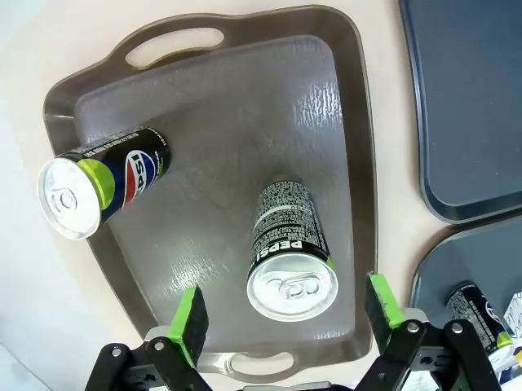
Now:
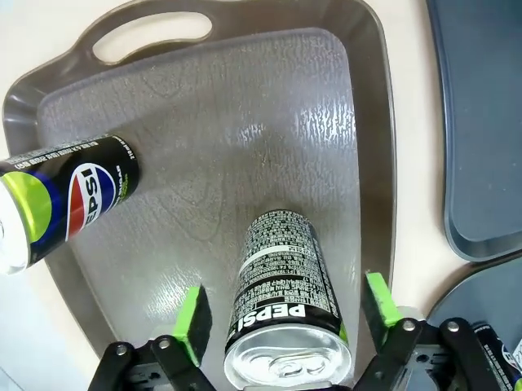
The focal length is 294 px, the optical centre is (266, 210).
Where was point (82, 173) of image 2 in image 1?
[132, 157]
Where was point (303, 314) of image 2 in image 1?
[300, 247]
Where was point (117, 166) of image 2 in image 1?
[155, 151]
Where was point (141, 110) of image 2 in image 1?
[169, 105]
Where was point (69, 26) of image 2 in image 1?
[99, 36]
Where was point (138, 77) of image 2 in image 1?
[164, 79]
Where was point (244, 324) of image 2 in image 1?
[260, 256]
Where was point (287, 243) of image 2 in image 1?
[289, 203]
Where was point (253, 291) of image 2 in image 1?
[265, 235]
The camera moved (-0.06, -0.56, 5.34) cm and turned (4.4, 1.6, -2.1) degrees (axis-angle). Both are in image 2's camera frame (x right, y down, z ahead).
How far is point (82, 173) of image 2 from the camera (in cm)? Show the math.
Match in image 1: (132, 157)
Lens distortion: too large to triangulate
Depth by eye ≈ 13.1 cm
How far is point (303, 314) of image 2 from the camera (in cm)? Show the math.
Match in image 1: (300, 247)
Lens distortion: too large to triangulate
Depth by eye ≈ 10.6 cm
